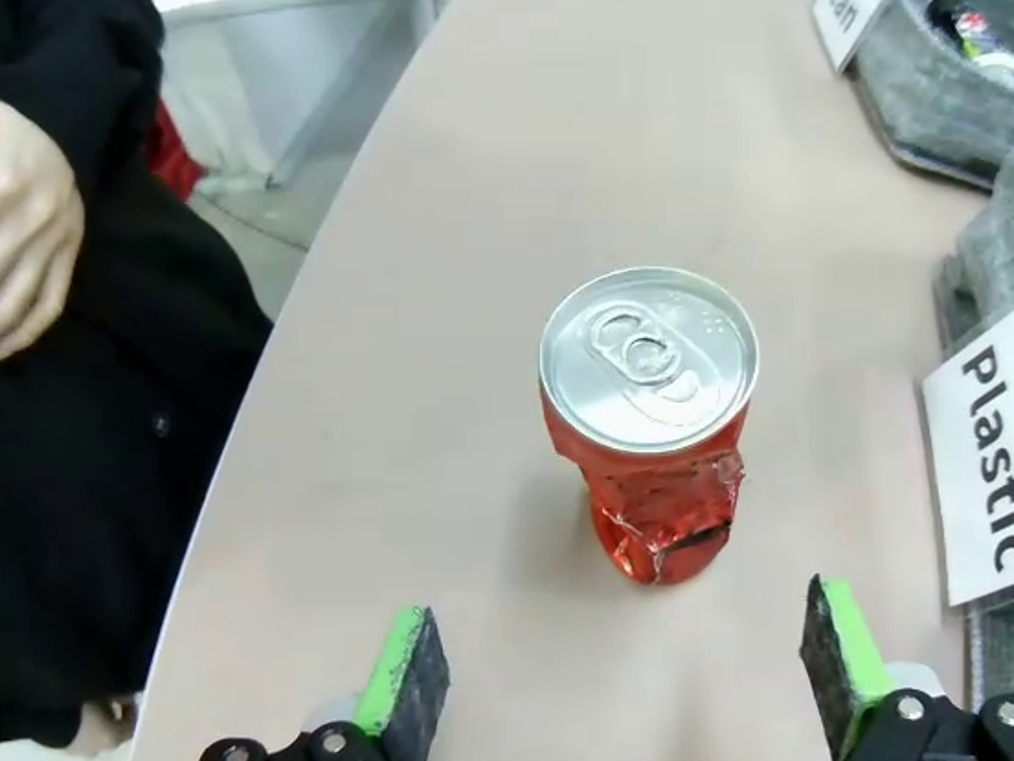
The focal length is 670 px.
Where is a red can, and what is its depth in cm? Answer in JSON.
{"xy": [649, 350], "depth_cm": 14.9}
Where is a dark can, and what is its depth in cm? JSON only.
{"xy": [954, 19], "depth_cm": 37.5}
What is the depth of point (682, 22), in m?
0.438
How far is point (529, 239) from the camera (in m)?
0.331
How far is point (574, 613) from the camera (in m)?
0.240
